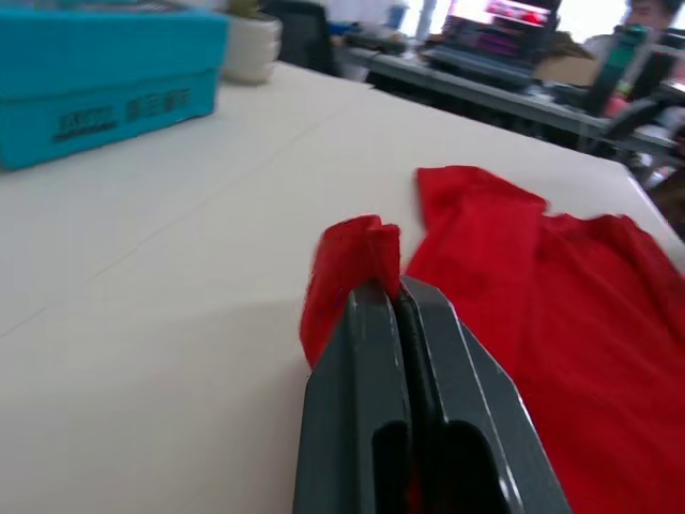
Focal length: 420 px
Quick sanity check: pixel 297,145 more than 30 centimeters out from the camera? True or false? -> True.
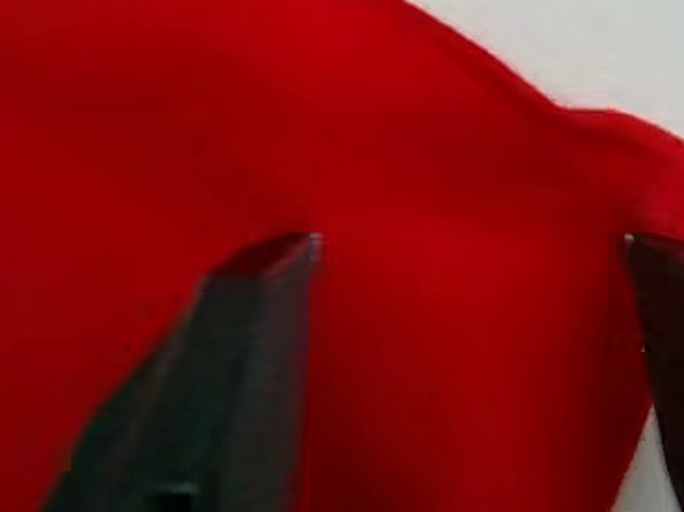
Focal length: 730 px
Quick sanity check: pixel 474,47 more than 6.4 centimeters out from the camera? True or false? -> True.
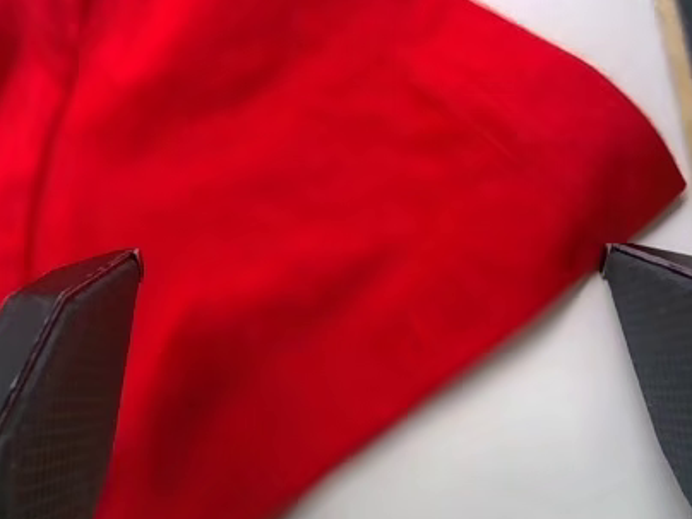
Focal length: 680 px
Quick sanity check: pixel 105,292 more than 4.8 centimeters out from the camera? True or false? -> True.
